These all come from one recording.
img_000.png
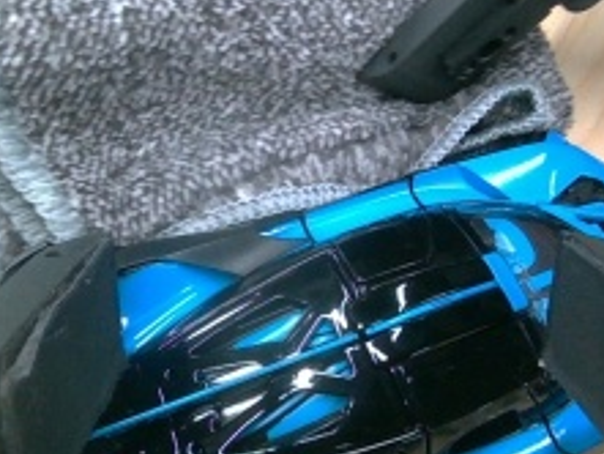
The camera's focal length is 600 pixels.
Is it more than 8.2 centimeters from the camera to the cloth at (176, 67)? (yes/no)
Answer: yes
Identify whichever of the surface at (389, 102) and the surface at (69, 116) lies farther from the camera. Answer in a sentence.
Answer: That's the surface at (389, 102).
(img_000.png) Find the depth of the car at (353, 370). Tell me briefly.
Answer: About 10.3 centimeters.
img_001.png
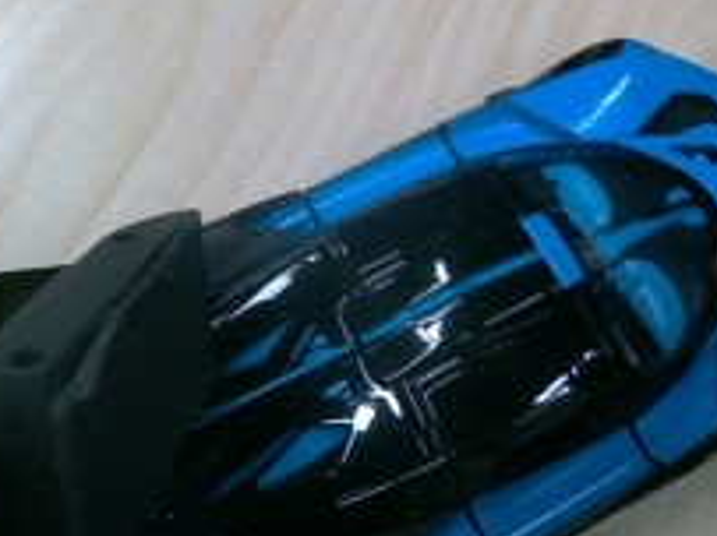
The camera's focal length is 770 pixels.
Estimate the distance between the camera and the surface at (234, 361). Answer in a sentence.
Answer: I'd say 9.1 centimeters.
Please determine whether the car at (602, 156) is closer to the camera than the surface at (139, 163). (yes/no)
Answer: yes
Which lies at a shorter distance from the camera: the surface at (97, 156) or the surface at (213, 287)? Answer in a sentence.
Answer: The surface at (213, 287) is closest.
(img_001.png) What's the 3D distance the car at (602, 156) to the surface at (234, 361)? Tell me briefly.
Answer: Around 6.5 centimeters.
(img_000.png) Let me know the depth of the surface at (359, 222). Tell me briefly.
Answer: Somewhere near 12.0 centimeters.
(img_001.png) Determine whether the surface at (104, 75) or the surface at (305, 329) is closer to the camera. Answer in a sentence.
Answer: That would be the surface at (305, 329).
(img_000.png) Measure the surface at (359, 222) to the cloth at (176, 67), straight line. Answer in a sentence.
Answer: The distance is about 5.0 centimeters.
